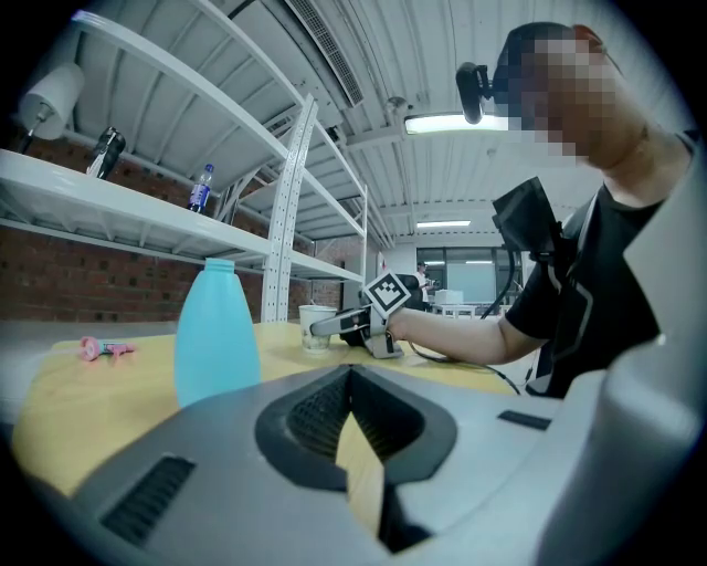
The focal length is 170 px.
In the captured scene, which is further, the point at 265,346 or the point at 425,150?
the point at 425,150

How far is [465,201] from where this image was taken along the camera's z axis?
2.877 m

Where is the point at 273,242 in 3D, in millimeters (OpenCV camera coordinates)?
(-279, -142, 550)

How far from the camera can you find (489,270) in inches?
162.08

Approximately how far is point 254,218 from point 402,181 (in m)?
2.566

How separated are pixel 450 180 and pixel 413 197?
31.68 inches

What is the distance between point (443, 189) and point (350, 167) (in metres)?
1.915

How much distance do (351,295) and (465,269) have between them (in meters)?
3.898

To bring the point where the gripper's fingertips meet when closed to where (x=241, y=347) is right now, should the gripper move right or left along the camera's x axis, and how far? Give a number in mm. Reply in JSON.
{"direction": "left", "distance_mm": 99}

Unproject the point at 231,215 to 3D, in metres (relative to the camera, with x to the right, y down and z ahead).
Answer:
(-0.764, -0.429, 0.880)

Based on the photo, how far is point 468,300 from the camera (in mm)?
4250

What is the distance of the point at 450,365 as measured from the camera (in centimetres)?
25.8

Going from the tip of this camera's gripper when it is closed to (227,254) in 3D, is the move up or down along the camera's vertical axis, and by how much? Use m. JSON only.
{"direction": "up", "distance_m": 0.174}

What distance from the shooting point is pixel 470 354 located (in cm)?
24.7

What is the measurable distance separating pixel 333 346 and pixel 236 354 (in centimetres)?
26.9

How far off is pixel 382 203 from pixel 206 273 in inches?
149.76

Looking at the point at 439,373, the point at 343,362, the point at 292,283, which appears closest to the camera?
the point at 439,373

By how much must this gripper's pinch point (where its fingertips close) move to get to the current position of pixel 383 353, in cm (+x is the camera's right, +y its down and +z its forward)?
(5.1, 7.8, 18.4)

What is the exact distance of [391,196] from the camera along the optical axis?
309.4 cm

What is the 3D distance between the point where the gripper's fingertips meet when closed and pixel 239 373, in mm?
101

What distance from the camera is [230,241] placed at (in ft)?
1.317

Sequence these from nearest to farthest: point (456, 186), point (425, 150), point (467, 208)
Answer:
point (425, 150) → point (456, 186) → point (467, 208)

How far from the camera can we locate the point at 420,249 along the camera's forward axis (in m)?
4.917

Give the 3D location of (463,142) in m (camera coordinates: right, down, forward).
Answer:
(1.462, -1.855, 1.562)

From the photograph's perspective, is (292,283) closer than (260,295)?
No

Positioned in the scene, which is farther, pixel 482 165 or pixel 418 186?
pixel 418 186

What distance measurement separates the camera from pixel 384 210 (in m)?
3.517
